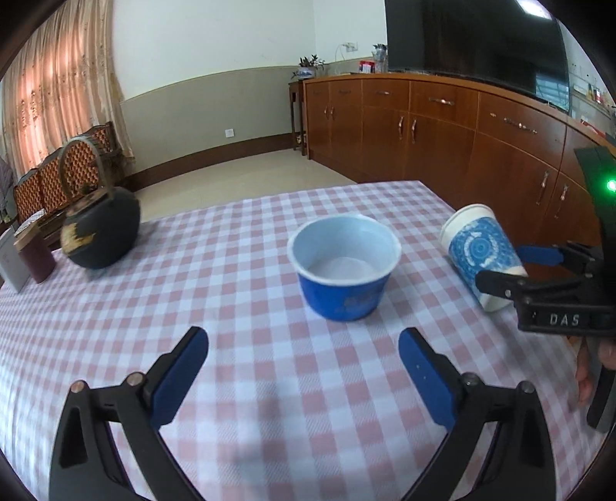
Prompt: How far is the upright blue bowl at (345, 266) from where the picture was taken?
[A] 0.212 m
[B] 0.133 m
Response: [A]

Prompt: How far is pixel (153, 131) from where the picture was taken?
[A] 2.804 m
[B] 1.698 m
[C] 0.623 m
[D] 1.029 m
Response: [B]

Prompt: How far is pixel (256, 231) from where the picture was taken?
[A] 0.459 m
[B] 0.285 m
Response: [B]

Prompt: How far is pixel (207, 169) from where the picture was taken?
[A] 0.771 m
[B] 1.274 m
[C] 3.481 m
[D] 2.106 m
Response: [D]

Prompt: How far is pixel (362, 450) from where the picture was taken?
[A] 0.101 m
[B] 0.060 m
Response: [A]

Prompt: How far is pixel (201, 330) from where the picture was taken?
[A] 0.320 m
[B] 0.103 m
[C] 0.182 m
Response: [B]

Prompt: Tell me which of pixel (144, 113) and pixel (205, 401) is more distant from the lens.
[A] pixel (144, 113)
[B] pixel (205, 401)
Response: [A]

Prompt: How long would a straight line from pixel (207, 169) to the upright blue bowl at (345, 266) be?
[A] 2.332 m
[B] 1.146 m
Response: [A]

